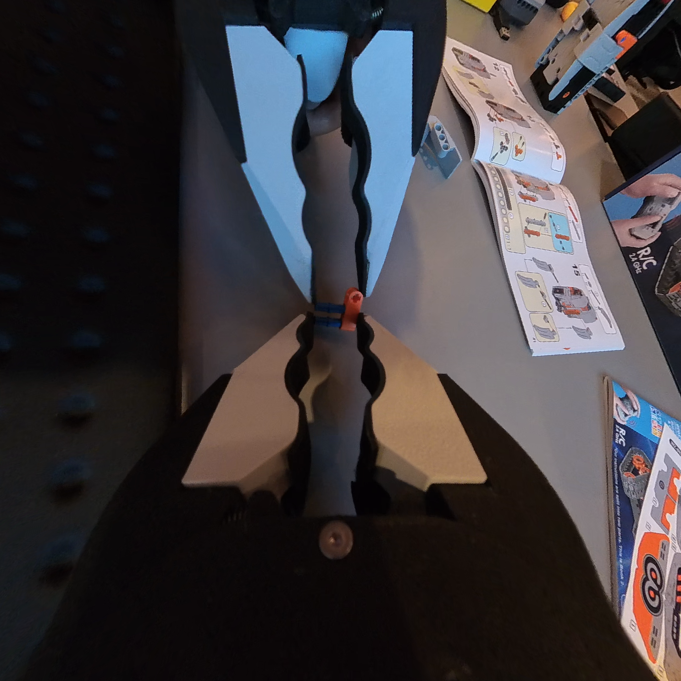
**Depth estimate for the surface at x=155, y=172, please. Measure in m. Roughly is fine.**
0.13 meters.

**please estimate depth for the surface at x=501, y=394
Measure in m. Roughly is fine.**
0.20 meters.

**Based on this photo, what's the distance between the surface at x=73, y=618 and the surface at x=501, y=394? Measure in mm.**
214 millimeters.

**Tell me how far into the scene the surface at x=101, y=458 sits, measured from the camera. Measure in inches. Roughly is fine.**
4 inches.

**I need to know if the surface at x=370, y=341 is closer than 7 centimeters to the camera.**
No.

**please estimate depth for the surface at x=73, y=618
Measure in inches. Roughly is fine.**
2 inches.

